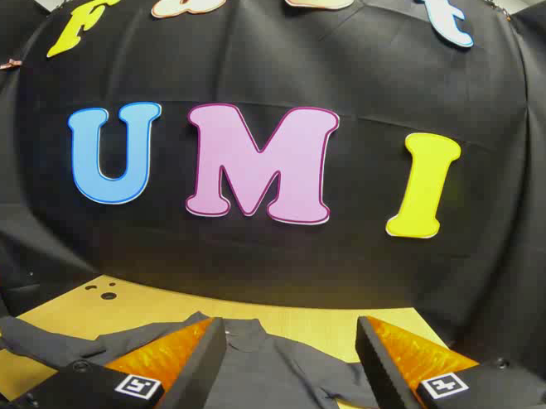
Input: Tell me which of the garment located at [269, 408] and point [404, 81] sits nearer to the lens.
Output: The nearer one is the garment located at [269, 408].
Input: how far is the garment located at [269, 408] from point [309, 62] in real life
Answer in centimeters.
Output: Estimated: 84.2 cm.
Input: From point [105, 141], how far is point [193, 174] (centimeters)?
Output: Best guess: 29.5 cm.
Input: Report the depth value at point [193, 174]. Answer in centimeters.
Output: The depth is 64.4 cm.
